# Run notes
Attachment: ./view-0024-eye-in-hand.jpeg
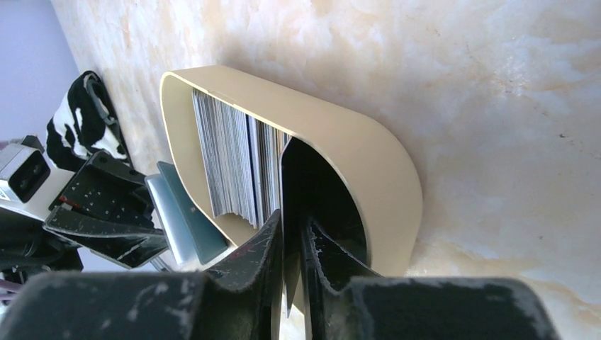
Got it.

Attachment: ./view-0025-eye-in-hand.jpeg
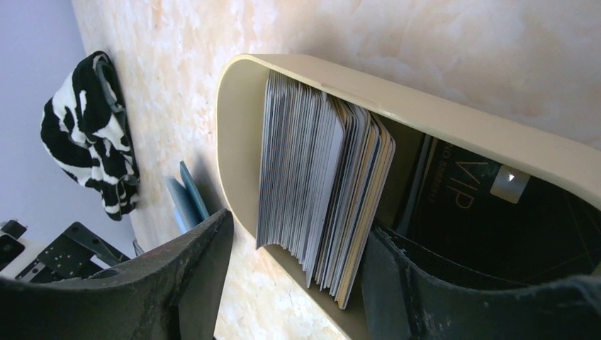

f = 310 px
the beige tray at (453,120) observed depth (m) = 0.089
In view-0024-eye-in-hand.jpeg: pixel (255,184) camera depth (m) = 0.199
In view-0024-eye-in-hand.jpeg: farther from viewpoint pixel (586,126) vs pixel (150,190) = pixel (150,190)
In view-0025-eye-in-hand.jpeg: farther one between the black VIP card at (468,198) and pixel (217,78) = pixel (217,78)
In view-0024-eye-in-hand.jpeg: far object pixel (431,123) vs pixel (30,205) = pixel (30,205)
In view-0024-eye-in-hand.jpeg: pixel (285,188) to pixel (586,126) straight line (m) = 0.096
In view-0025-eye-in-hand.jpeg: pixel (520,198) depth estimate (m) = 0.096
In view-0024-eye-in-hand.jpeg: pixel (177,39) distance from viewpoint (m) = 0.268
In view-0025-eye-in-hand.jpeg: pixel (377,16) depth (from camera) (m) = 0.133
